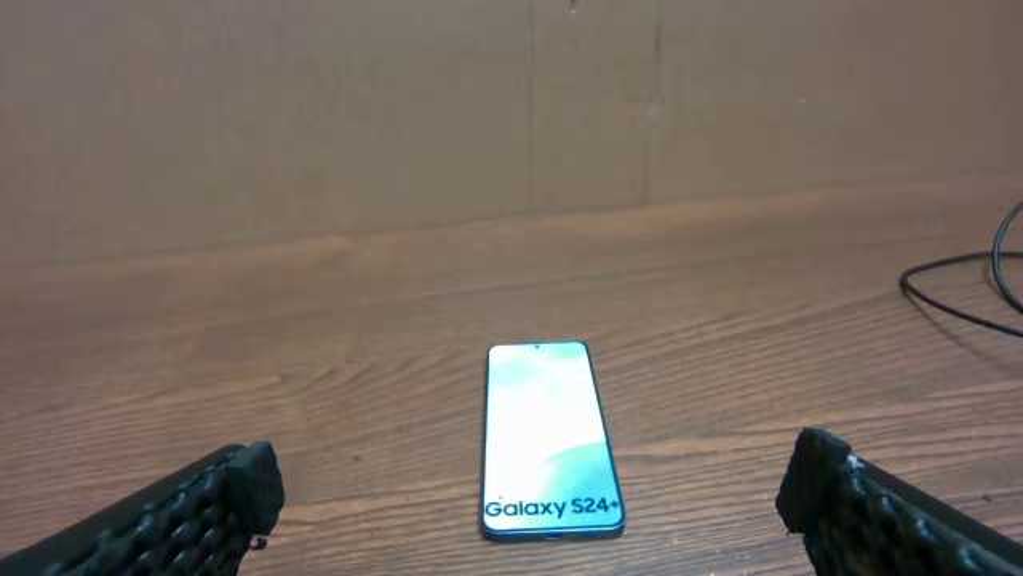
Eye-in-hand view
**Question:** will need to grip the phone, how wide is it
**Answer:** About 0.075 meters, judging by the image.

